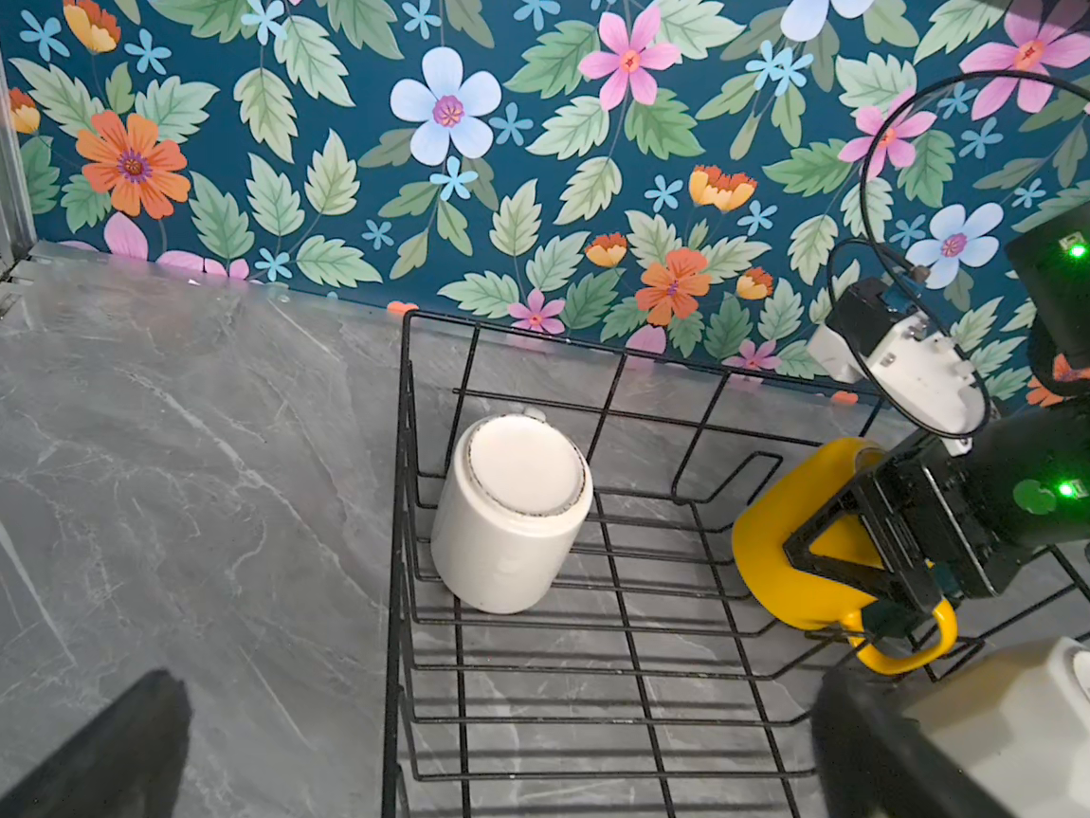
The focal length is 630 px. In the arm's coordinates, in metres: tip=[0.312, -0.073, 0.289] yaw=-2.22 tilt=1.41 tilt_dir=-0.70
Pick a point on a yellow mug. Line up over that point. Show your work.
Yellow mug: at (762, 543)
Spot straight below the gripper: below the image
Error right in the image ≈ 0.212 m
Error up in the image ≈ 0.196 m
Image right, in the arm's axes = (cos(yaw), sin(yaw)) = (cos(-2.22), sin(-2.22)) = (-0.605, -0.797)
Image up, in the arm's axes = (-sin(yaw), cos(yaw)) = (0.797, -0.605)
Move = error right × image right + error up × image up = 0.212 × (-0.605, -0.797) + 0.196 × (0.797, -0.605) = (0.028, -0.288) m
New position = tip + move = (0.312, -0.073) + (0.028, -0.288) = (0.340, -0.361) m
Length of the move = √(0.028² + (-0.288)²) = 0.289 m
Lined up to begin with (within 0.02 m)? 0.289 ≥ 0.02, so no
